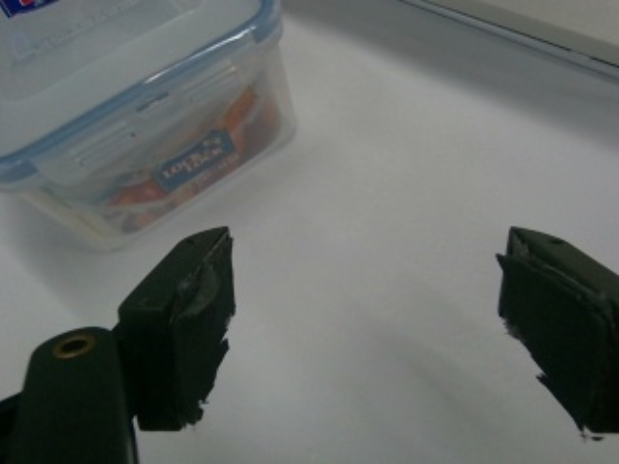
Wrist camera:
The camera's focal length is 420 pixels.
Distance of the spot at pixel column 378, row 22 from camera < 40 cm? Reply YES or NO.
YES
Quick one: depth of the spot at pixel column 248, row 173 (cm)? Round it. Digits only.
21
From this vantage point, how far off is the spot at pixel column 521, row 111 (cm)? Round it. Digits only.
20
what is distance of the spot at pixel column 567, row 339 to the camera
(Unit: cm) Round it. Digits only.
7
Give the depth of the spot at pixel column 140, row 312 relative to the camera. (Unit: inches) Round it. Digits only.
3
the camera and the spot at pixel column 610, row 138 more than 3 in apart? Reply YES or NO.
YES
